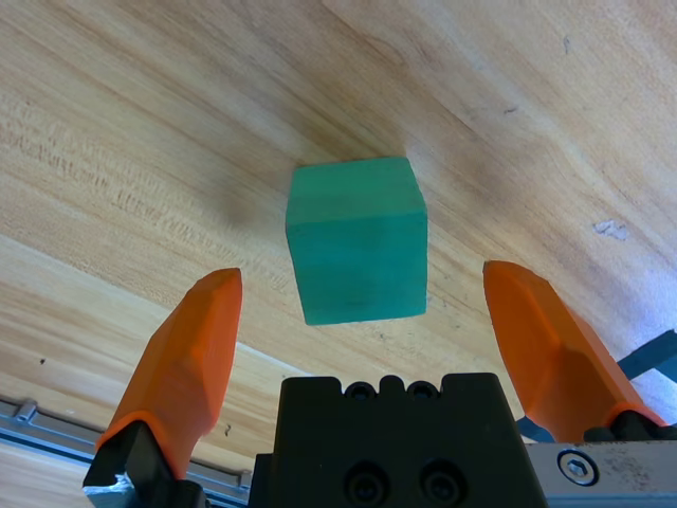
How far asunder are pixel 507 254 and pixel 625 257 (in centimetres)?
5.2

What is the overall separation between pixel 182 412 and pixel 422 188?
0.109m

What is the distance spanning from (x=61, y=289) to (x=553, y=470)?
0.636 feet

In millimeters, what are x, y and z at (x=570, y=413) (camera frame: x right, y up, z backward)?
(53, -35, -93)

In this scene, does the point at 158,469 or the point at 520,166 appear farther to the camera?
the point at 520,166

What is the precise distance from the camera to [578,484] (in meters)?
0.064

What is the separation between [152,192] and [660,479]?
160 mm

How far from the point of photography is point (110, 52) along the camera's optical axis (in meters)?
0.126

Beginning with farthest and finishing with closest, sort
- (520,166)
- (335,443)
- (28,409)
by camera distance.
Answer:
(28,409) > (520,166) > (335,443)

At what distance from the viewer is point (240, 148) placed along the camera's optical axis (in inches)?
5.69

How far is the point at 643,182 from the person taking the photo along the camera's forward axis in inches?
6.09

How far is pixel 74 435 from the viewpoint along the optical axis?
23.5 centimetres

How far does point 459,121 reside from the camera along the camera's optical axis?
0.140 meters

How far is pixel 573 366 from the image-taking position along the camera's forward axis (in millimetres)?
92

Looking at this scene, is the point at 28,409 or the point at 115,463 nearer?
the point at 115,463

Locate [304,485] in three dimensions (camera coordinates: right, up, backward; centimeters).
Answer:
(-0.5, -3.3, -6.1)

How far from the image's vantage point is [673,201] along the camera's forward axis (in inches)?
6.29
